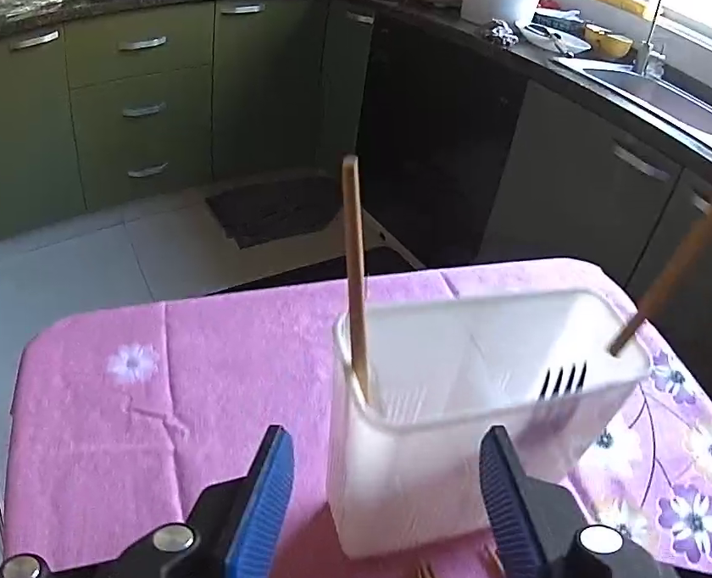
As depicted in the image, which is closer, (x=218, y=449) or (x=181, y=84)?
(x=218, y=449)

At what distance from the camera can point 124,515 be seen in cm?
28.8

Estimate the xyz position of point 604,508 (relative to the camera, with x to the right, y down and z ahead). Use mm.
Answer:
(180, 158, 324)

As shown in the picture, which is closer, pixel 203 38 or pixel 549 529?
pixel 549 529

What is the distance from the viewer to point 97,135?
1.46 metres

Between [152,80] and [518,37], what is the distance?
1078 mm

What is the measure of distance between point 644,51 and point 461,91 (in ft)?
1.74

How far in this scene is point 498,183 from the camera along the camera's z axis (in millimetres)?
1202

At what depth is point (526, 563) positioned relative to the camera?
0.245 feet

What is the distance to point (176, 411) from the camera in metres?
0.35

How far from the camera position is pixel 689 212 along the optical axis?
30.96 inches

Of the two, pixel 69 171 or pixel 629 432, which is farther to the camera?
pixel 69 171

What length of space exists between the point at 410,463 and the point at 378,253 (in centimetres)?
149.6

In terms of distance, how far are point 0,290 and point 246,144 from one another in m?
0.99

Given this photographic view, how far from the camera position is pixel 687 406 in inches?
15.87

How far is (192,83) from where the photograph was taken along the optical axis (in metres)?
1.54

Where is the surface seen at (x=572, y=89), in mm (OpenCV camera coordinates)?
(429, -407, 930)
